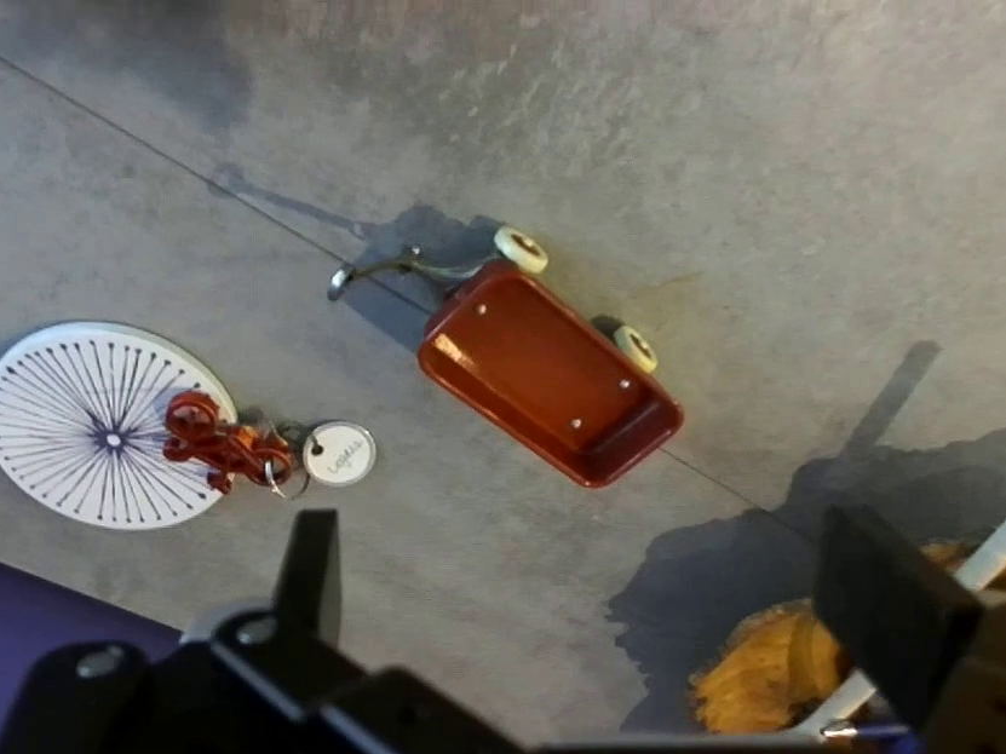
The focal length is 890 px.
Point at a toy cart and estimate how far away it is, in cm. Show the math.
Position in the image: (557, 383)
Edge pixels: (405, 249), (656, 447)
Size in the image = sqrt((656 - 405)^2 + (447 - 249)^2) = 320 px
True size ≈ 12.0 cm
Distance from the camera = focal length * true size / size in the image = 890 * 12.0 / 320 = 33.4 cm
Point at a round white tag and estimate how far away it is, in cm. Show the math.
Position in the image: (337, 449)
Edge pixels: (303, 453), (375, 453)
Size in the image = 375 - 303 = 72 px
True size ≈ 3.1 cm
Distance from the camera = focal length * true size / size in the image = 890 * 3.1 / 72 = 38.3 cm
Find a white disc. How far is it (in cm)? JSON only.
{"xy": [84, 383], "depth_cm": 35.2}
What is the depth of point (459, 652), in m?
0.47
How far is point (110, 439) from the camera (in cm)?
36.9
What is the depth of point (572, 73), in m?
0.29
